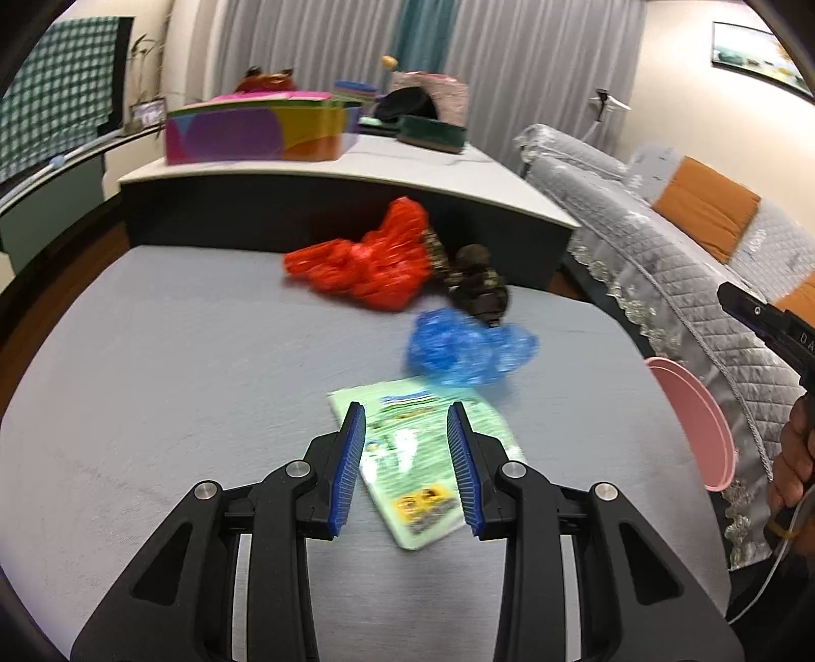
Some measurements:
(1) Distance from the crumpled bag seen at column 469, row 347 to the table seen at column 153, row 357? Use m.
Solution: 0.26 meters
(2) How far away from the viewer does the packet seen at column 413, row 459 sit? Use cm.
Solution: 17 centimeters
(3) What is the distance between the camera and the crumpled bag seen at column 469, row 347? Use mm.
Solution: 231 millimeters
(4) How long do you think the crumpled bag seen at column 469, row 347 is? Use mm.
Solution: 84 millimeters
